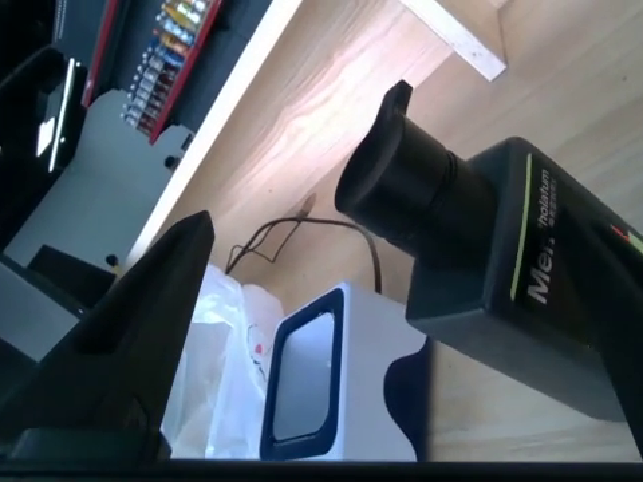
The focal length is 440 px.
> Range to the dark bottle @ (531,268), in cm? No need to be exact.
11 cm
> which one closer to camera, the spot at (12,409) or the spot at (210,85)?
the spot at (12,409)
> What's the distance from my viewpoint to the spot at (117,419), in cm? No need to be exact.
7 cm
